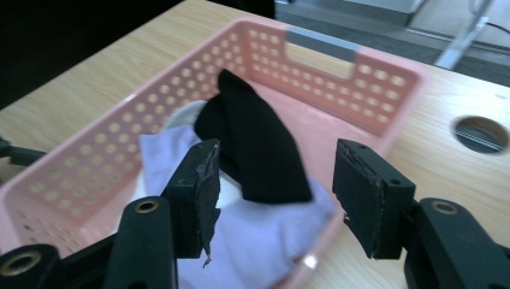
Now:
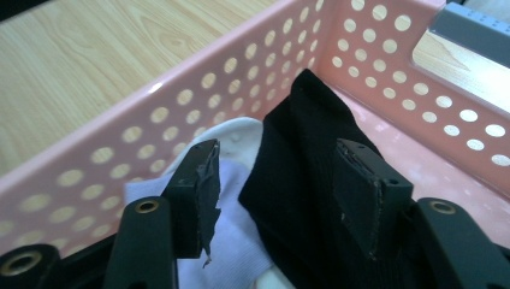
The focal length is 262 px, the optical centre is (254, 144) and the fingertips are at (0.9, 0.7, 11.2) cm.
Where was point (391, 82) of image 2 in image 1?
[283, 72]
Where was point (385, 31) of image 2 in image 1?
[269, 45]
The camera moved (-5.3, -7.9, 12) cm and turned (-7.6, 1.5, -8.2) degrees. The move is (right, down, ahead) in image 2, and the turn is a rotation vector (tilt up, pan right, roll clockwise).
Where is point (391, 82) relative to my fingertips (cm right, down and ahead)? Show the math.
Same point in image 1: (283, 72)
Lens distortion: small
Corrected for the turn = (283, 72) rotated by (7.6, -1.5, 8.2) degrees = (290, 38)
Disparity in x = 290 − 391 = -101 px
Pixels from centre = 290 − 254 = 36 px
Depth = (focal length × move right − pixels from centre × move ahead) / disparity = (262 × (-5.3) − 36 × 12) / (-101) = (-1388.6 − 432) / (-101) = -1820.6 / (-101) = 18.0 cm
Right of the camera = (x − centre x) × depth / focal length = (391 − 254) × 18.0 / 262 = 9.4 cm
Down from the camera = (y − centre y) × depth / focal length = (82 − 144) × 18.0 / 262 = -4.3 cm
From the fingertips = (right, down, depth) − fingertips = (9.4, -4.3, 18.0) − (0.9, 0.7, 11.2) = (8.5, -5.0, 6.8) cm
Between the fingers? no
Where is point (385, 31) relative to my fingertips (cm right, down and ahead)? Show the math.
Same point in image 1: (269, 45)
Lens distortion: small
Corrected for the turn = (269, 45) rotated by (7.6, -1.5, 8.2) degrees = (280, 6)
Disparity in x = 280 − 385 = -105 px
Pixels from centre = 280 − 254 = 26 px
Depth = (focal length × move right − pixels from centre × move ahead) / disparity = (262 × (-5.3) − 26 × 12) / (-105) = (-1388.6 − 312) / (-105) = -1700.6 / (-105) = 16.2 cm
Right of the camera = (x − centre x) × depth / focal length = (385 − 254) × 16.2 / 262 = 8.1 cm
Down from the camera = (y − centre y) × depth / focal length = (31 − 144) × 16.2 / 262 = -7.0 cm
From the fingertips = (right, down, depth) − fingertips = (8.1, -7.0, 16.2) − (0.9, 0.7, 11.2) = (7.2, -7.7, 5.0) cm
Between the fingers? no
